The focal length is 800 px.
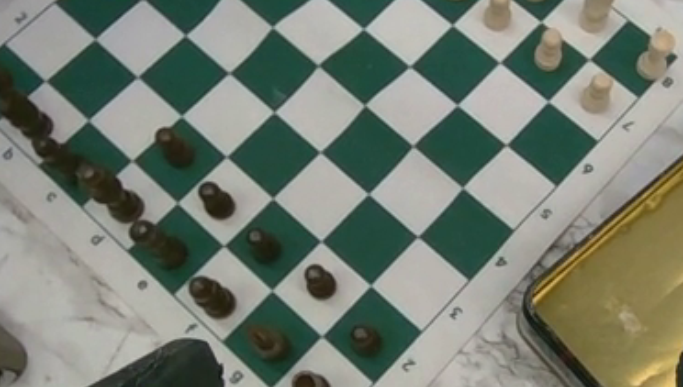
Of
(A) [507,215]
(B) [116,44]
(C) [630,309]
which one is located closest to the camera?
(C) [630,309]

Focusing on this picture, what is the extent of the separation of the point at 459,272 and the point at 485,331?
0.114ft

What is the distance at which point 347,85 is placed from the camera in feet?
1.545

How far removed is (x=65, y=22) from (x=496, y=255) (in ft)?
0.950

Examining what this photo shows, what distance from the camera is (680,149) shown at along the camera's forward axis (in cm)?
43.4

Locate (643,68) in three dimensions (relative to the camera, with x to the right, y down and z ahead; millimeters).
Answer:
(174, -73, 445)

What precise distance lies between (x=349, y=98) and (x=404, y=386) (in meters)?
0.167

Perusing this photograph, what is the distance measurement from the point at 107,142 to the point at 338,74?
0.443 feet

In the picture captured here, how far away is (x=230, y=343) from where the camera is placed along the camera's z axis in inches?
16.84

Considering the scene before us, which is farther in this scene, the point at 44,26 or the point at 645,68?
the point at 44,26

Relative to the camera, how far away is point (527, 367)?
0.404 m

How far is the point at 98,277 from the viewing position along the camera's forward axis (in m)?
0.451

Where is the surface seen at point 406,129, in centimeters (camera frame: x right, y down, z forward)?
(3.8, -3.6, 45.7)

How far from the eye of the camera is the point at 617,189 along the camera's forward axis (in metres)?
0.429

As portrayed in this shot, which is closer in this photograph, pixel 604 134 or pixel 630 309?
pixel 630 309

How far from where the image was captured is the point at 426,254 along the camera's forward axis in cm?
43.0

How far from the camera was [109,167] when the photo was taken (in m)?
0.472

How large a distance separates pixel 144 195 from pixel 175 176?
0.77 inches

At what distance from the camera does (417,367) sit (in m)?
0.410

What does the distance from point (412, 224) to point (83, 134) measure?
193mm

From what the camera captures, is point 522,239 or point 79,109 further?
point 79,109

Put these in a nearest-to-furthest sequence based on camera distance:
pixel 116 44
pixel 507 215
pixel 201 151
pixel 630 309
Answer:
1. pixel 630 309
2. pixel 507 215
3. pixel 201 151
4. pixel 116 44

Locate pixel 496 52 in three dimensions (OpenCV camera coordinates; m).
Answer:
(0.092, -0.083, 0.467)
